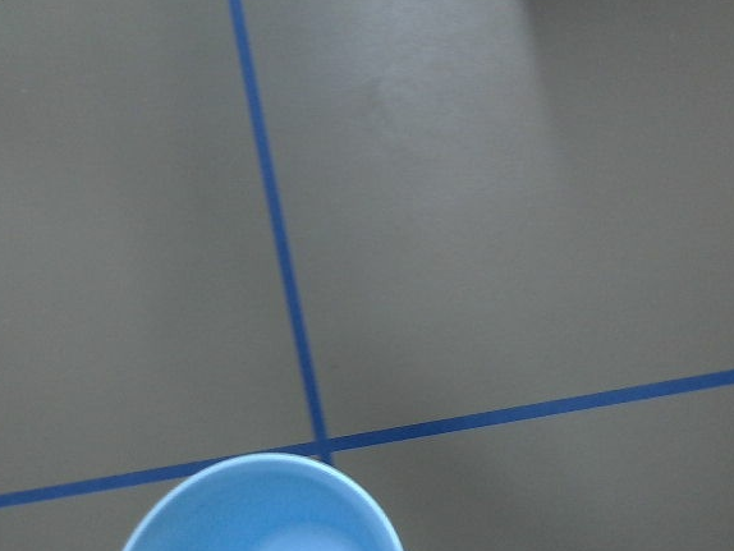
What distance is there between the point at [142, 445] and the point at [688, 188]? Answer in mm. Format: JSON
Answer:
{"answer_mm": 432}
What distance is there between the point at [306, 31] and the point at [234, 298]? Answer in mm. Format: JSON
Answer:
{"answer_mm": 205}
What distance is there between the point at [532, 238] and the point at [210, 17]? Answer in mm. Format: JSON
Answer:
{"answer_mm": 289}
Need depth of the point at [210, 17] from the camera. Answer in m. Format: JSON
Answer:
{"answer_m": 0.441}
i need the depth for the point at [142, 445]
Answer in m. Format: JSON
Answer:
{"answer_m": 0.435}
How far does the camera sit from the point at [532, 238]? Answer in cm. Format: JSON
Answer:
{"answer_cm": 41.9}
